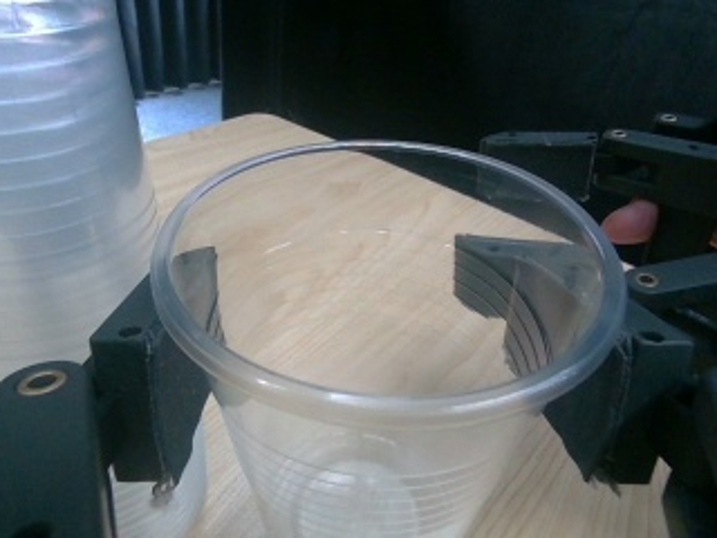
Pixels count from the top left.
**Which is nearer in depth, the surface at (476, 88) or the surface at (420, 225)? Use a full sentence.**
Looking at the surface at (476, 88) and the surface at (420, 225), the camera sits closer to the surface at (420, 225).

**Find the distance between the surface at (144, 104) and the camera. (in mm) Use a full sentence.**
In camera coordinates, the surface at (144, 104) has a depth of 2155mm.

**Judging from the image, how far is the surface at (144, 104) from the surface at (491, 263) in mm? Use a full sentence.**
A string stretched from the surface at (144, 104) to the surface at (491, 263) would measure 2396mm.

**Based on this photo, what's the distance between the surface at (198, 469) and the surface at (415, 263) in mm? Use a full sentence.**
The real-world distance between the surface at (198, 469) and the surface at (415, 263) is approximately 120mm.

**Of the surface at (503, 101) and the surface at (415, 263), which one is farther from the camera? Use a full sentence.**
Comparing the surface at (503, 101) and the surface at (415, 263), the more distant object is the surface at (503, 101).

